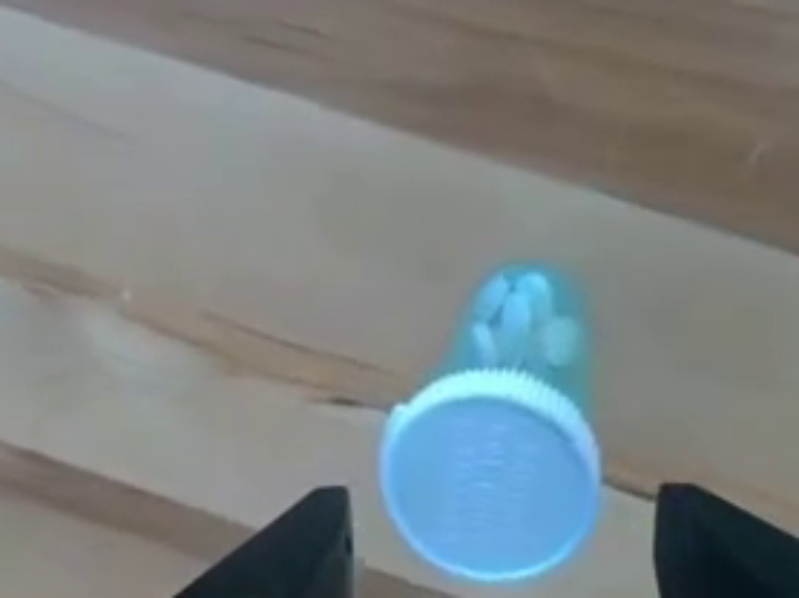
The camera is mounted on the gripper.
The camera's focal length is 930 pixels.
How far into the scene is the white cap located at <490, 461>, counting from the camera? (Unit: millimeters) Reply in plain English.
From the viewpoint of this photo, the white cap located at <490, 461> is 106 mm away.
Set the gripper width for the white cap located at <490, 461>: how wide is it? (Unit: millimeters) Reply in plain English.
The real-world width of the white cap located at <490, 461> is close to 25 mm.
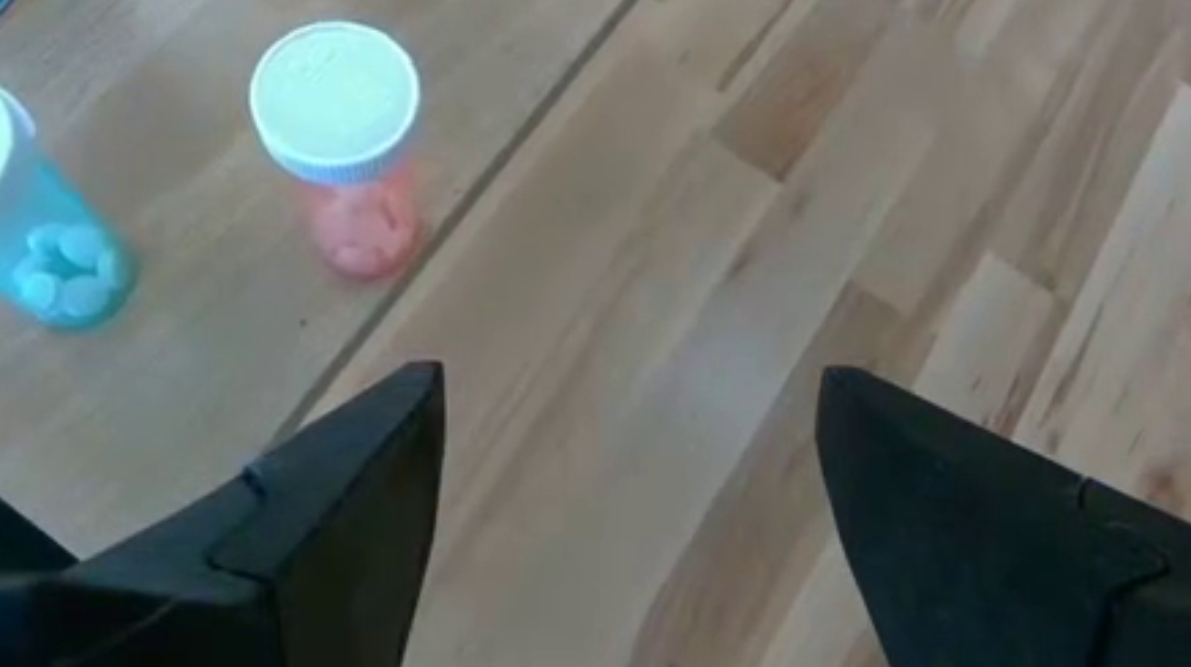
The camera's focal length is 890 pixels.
How far into the scene is the pink bottle located at <333, 74>, counting from the camera? (Unit: millimeters) Reply in plain English.
From the viewpoint of this photo, the pink bottle located at <333, 74> is 141 mm away.
Set the gripper width for the pink bottle located at <333, 74>: how wide is it? (Unit: millimeters) Reply in plain English.
The real-world width of the pink bottle located at <333, 74> is close to 21 mm.
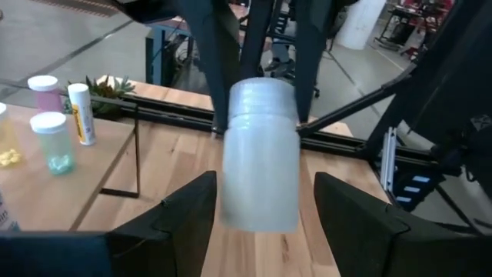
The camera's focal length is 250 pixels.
How far into the scene is the yellow vial located at <9, 145>, counting from the camera? (Unit: millimeters) Reply in plain English.
From the viewpoint of this photo, the yellow vial located at <9, 145> is 250 mm away.
Set the gripper width for the bigger white bottle located at <262, 149>: how wide is it? (Unit: millimeters) Reply in plain English.
The real-world width of the bigger white bottle located at <262, 149> is close to 32 mm.
